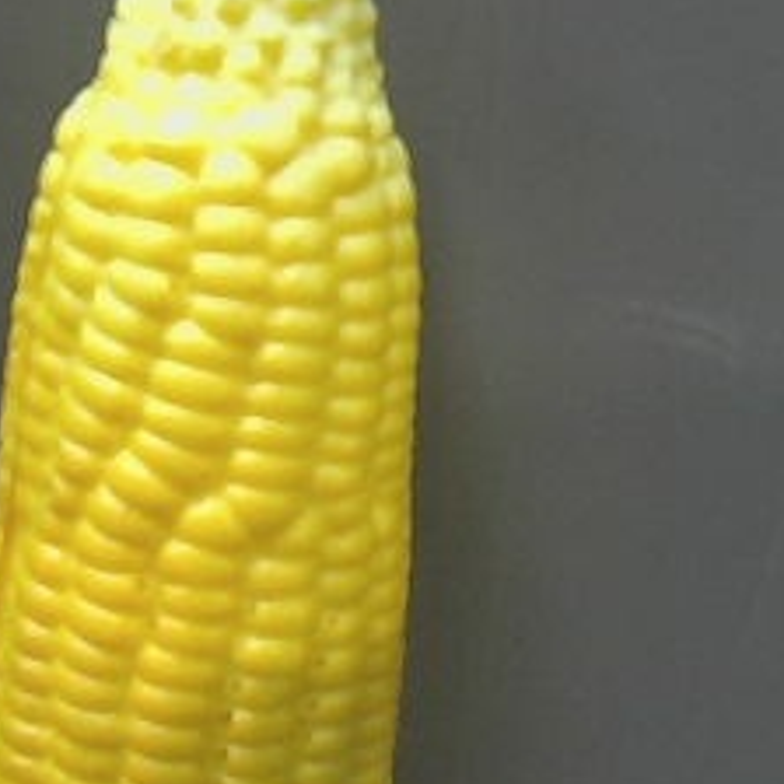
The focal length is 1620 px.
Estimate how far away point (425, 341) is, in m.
0.197
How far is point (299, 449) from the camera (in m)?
0.155
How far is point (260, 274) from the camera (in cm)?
15.1
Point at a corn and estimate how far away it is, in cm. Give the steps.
Pixel: (194, 575)
Edge pixels: (0, 415), (411, 454)
Size in the image = √((411 - 0)² + (454 - 415)²) = 413 px
Actual size ≈ 4.2 cm
Depth = focal length · actual size / size in the image = 1620 · 4.2 / 413 = 16.5 cm
